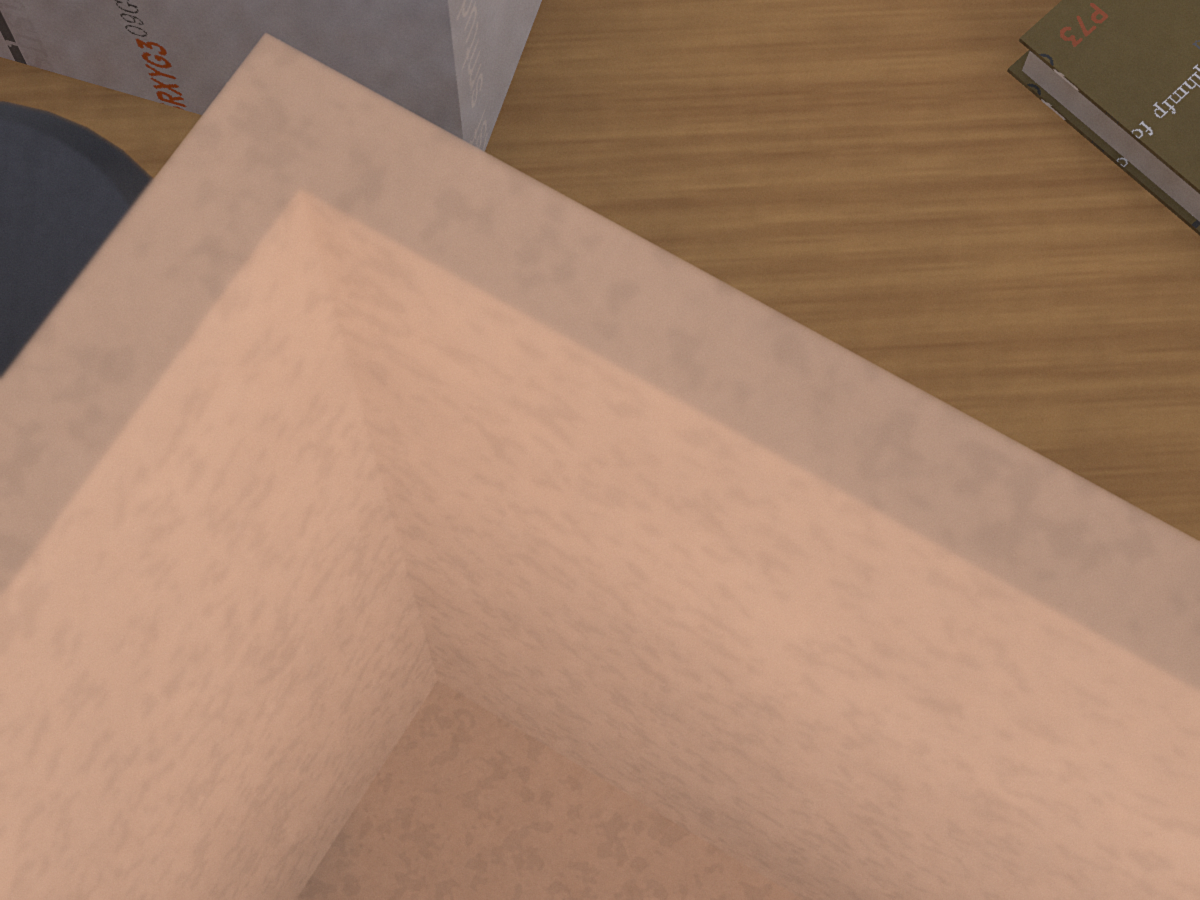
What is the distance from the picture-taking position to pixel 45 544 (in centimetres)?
15.3

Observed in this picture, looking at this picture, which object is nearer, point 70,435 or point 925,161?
point 70,435

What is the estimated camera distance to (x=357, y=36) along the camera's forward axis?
12.31 inches

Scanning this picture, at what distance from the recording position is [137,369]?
157mm

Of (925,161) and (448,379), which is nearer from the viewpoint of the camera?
(448,379)

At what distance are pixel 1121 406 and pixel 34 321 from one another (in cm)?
20.2

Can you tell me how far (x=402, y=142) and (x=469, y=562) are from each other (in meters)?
0.09

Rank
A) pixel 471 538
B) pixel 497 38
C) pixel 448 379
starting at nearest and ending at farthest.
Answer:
pixel 448 379 → pixel 471 538 → pixel 497 38

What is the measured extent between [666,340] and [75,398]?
0.05m

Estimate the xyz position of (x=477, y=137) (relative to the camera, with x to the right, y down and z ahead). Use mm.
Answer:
(-21, -54, 344)

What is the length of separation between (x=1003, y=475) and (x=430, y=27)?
172 mm

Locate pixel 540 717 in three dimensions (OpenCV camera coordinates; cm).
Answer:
(-0.9, 4.0, 29.8)

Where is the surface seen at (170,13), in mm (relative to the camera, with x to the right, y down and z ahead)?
(-69, -70, 325)

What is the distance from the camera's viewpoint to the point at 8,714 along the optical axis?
0.16 meters

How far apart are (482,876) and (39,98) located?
0.524 feet

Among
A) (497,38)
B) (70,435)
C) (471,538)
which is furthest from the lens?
(497,38)

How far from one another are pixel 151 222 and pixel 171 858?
0.316 feet

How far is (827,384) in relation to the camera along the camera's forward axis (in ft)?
0.52

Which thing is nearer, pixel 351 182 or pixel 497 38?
pixel 351 182

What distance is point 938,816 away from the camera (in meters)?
0.22

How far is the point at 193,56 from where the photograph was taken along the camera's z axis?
13.24 inches

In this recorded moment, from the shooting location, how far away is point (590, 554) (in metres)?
0.21

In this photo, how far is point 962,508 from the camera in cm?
15.3
